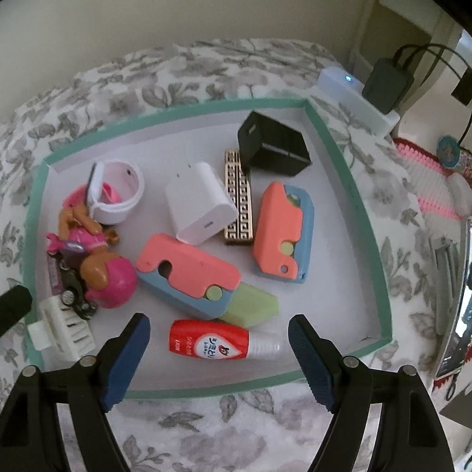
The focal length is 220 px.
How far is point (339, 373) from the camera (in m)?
0.06
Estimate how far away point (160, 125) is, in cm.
18.6
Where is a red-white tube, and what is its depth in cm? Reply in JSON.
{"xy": [194, 338], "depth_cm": 13.4}
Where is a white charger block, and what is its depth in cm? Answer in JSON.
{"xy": [202, 208], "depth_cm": 13.7}
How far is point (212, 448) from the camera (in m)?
0.13
